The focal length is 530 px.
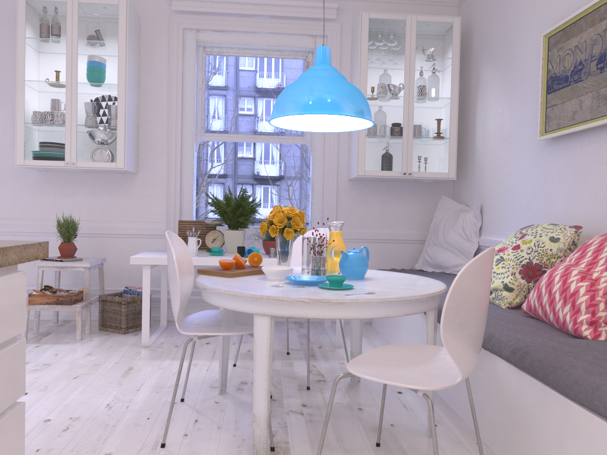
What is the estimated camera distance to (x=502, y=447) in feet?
6.61

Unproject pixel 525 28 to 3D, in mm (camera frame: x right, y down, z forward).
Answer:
(1447, -1300, 3427)

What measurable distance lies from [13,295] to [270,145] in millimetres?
6783

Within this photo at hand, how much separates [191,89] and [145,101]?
15.7 inches

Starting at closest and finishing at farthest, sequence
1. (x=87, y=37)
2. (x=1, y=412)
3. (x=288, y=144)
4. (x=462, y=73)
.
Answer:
(x=1, y=412) < (x=87, y=37) < (x=462, y=73) < (x=288, y=144)

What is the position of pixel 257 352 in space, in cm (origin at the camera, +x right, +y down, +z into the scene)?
(-17, 47, 198)

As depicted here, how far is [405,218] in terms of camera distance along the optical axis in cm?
464

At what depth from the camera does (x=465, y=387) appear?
239cm

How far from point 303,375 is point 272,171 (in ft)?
16.9

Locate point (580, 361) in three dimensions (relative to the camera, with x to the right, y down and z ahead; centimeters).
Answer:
(87, 42, 165)

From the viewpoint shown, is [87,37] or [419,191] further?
[419,191]

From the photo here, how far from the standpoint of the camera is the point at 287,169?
7879 mm

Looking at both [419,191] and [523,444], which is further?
[419,191]

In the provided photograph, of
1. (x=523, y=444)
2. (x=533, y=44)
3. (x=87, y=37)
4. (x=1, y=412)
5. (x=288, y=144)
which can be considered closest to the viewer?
(x=1, y=412)

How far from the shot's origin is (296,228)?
8.50 feet

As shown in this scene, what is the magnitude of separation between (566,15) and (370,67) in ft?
5.07

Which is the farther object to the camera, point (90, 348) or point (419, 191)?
point (419, 191)

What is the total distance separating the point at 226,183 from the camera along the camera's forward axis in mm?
7815

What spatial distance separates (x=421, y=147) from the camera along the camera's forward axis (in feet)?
13.9

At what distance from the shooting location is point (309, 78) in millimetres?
2638

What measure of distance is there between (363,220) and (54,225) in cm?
261

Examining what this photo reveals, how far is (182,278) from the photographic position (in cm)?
242

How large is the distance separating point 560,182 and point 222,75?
2.93 m
